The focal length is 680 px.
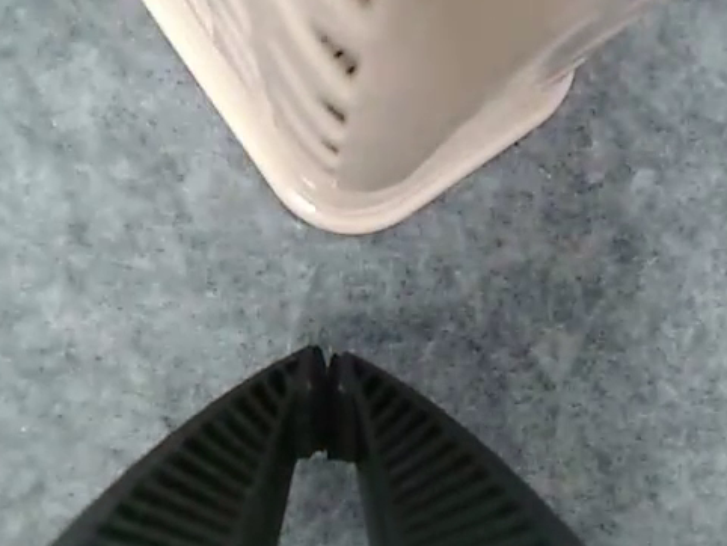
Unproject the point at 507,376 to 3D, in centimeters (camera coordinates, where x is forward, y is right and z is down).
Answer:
(14.1, 3.0, 2.1)

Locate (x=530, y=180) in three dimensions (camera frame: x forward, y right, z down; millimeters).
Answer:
(145, 36, -20)

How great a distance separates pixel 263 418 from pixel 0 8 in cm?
10.1

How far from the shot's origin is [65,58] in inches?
5.49

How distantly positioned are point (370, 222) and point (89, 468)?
7.2 centimetres

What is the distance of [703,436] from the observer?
0.144 metres

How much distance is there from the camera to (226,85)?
13.7 cm

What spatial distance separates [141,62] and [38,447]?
0.079m

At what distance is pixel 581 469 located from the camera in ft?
0.462

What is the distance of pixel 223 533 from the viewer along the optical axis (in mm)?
87

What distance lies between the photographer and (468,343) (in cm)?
14.1

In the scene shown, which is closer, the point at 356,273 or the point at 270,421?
the point at 270,421

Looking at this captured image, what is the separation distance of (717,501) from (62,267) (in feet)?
0.466

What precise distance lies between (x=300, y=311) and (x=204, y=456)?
4.4 cm

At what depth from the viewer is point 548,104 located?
14.5cm

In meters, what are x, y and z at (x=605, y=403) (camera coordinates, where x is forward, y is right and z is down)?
(0.142, 0.051, 0.027)

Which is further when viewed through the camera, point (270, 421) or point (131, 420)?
point (131, 420)

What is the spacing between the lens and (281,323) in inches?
5.44

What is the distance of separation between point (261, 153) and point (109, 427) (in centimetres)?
6.1

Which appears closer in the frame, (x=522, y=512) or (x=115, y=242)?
(x=522, y=512)

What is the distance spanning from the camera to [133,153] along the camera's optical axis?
0.139m
